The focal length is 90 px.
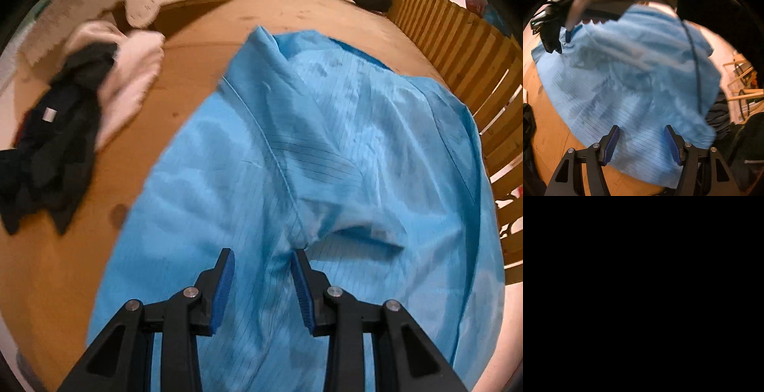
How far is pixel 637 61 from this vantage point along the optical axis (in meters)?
0.14

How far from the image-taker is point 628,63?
0.15 metres
